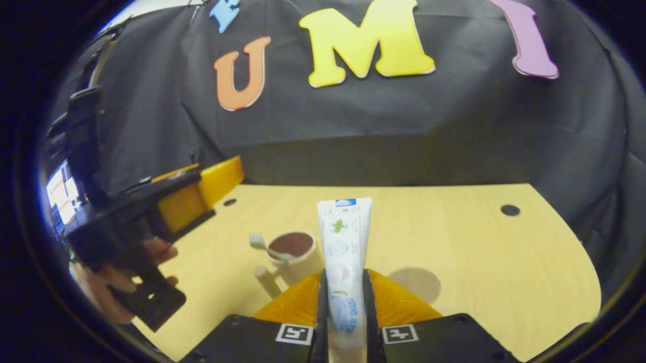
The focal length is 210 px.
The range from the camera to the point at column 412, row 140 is 52.0 centimeters.
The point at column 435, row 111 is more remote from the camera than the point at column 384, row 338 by 40.4 centimeters.
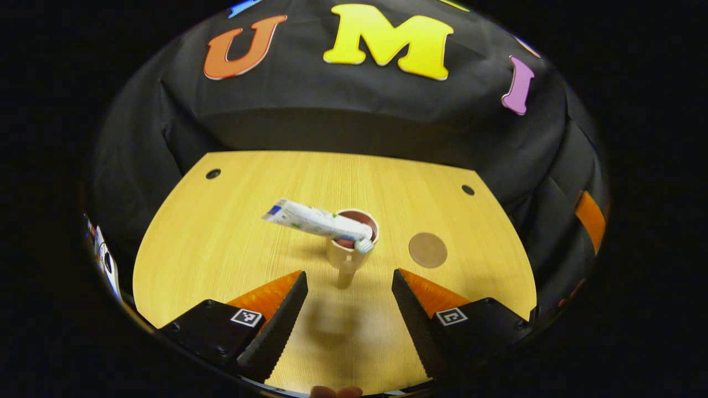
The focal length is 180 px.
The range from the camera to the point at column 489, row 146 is 45.1 centimeters.
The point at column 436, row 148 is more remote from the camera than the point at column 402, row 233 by 11.9 centimeters.
